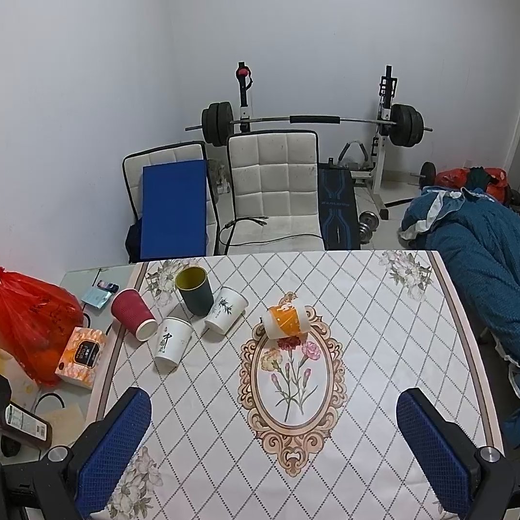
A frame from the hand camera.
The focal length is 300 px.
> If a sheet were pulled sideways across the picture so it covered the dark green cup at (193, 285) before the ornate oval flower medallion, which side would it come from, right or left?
Left.
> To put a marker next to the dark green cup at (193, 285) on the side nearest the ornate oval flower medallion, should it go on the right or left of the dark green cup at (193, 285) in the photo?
Right.
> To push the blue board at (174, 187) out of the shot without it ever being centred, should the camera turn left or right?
Right.
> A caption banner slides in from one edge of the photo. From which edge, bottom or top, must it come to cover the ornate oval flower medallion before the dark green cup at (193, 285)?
Bottom.
